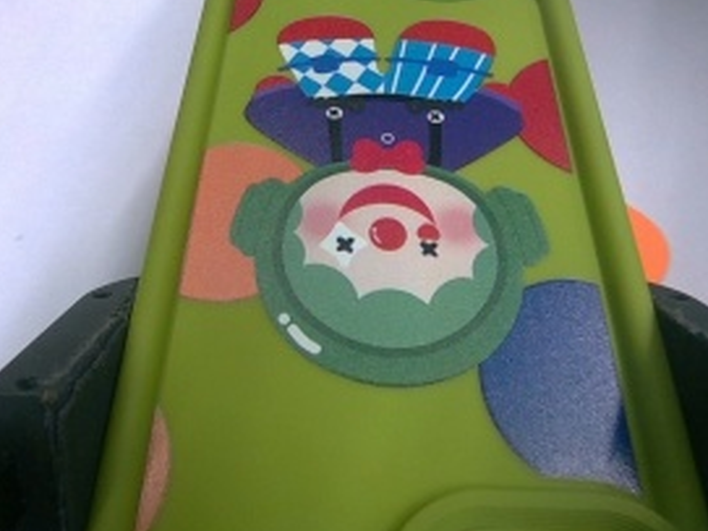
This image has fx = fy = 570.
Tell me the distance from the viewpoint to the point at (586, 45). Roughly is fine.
Close to 23 cm.

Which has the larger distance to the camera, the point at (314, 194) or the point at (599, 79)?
The point at (599, 79), I'd say.

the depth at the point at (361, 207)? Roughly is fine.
It's about 8 cm away.

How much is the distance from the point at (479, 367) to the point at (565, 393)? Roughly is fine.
roughly 1 cm

